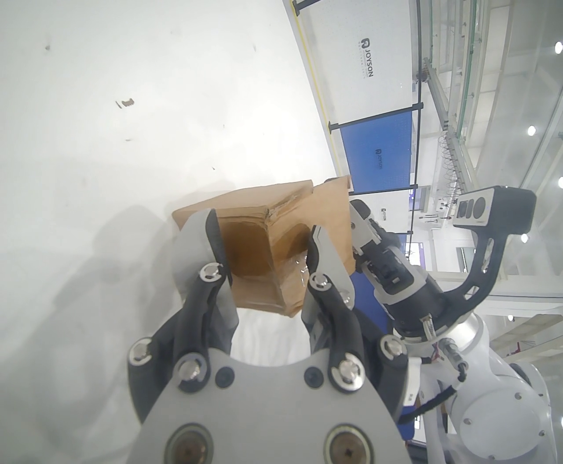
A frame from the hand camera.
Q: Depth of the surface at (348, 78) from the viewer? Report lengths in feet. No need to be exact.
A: 8
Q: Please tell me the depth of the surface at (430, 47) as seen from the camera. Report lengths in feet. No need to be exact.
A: 13
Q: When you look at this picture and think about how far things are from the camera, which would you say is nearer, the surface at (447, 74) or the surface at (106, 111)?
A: surface at (106, 111)
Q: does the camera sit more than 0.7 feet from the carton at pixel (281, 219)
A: no
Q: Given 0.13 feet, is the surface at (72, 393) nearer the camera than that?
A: no
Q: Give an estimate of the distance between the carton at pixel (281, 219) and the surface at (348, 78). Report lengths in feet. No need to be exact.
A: 11
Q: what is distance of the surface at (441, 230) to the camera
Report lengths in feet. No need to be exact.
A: 19
